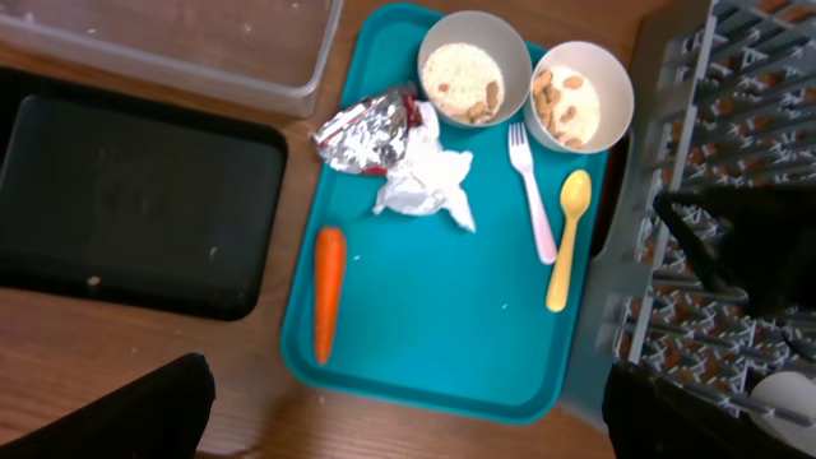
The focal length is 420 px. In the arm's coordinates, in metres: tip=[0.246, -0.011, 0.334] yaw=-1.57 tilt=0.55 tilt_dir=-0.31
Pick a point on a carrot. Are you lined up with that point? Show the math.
Carrot: pixel (329, 247)
Going straight down, the gripper lands at: (346, 284)
Offset right in the image: about -0.018 m
Offset up in the image: about 0.037 m
Image right, in the arm's axes = (cos(yaw), sin(yaw)) = (cos(-1.57), sin(-1.57)) = (0.001, -1.000)
Image up, in the arm's axes = (-sin(yaw), cos(yaw)) = (1.000, 0.001)
Move = offset right * image right + offset up * image up = -0.018 * (0.001, -1.000) + 0.037 * (1.000, 0.001) = (0.037, 0.018) m
Target = tip + move = (0.246, -0.011) + (0.037, 0.018) = (0.283, 0.007) m
Length of the move = sqrt(0.037^2 + 0.018^2) = 0.041 m
Lined up (within 0.02 m)? 0.041 >= 0.02, so no
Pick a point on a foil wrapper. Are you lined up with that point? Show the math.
Foil wrapper: pixel (361, 139)
Going straight down, the gripper lands at: (346, 284)
Offset right in the image: about 0.010 m
Offset up in the image: about 0.144 m
Image right, in the arm's axes = (cos(yaw), sin(yaw)) = (cos(-1.57), sin(-1.57)) = (0.001, -1.000)
Image up, in the arm's axes = (-sin(yaw), cos(yaw)) = (1.000, 0.001)
Move = offset right * image right + offset up * image up = 0.010 * (0.001, -1.000) + 0.144 * (1.000, 0.001) = (0.144, -0.010) m
Target = tip + move = (0.246, -0.011) + (0.144, -0.010) = (0.390, -0.021) m
Length of the move = sqrt(0.144^2 + (-0.010)^2) = 0.144 m
Lined up (within 0.02 m)? 0.144 >= 0.02, so no
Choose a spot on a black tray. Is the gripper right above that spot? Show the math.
Black tray: pixel (140, 179)
Going straight down, the gripper lands at: (346, 284)
Offset right in the image: about -0.202 m
Offset up in the image: about 0.102 m
Image right, in the arm's axes = (cos(yaw), sin(yaw)) = (cos(-1.57), sin(-1.57)) = (0.001, -1.000)
Image up, in the arm's axes = (-sin(yaw), cos(yaw)) = (1.000, 0.001)
Move = offset right * image right + offset up * image up = -0.202 * (0.001, -1.000) + 0.102 * (1.000, 0.001) = (0.102, 0.202) m
Target = tip + move = (0.246, -0.011) + (0.102, 0.202) = (0.348, 0.191) m
Length of the move = sqrt(0.102^2 + 0.202^2) = 0.226 m
Lined up (within 0.02 m)? 0.226 >= 0.02, so no
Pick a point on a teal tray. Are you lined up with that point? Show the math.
Teal tray: pixel (451, 339)
Going straight down, the gripper lands at: (346, 284)
Offset right in the image: about 0.112 m
Offset up in the image: about -0.059 m
Image right, in the arm's axes = (cos(yaw), sin(yaw)) = (cos(-1.57), sin(-1.57)) = (0.001, -1.000)
Image up, in the arm's axes = (-sin(yaw), cos(yaw)) = (1.000, 0.001)
Move = offset right * image right + offset up * image up = 0.112 * (0.001, -1.000) + (-0.059) * (1.000, 0.001) = (-0.059, -0.112) m
Target = tip + move = (0.246, -0.011) + (-0.059, -0.112) = (0.187, -0.123) m
Length of the move = sqrt((-0.059)^2 + (-0.112)^2) = 0.127 m
Lined up (within 0.02 m)? 0.127 >= 0.02, so no
